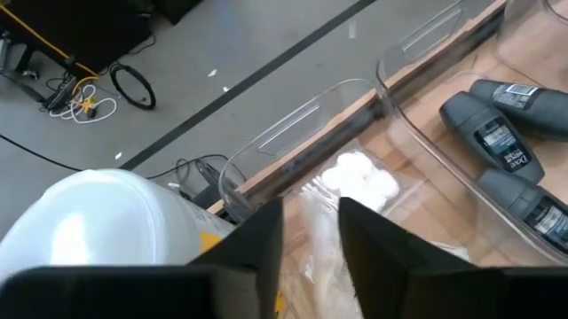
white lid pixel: (x=98, y=222)
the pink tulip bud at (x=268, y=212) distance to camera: Pink tulip bud not visible.
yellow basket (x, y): Not visible.
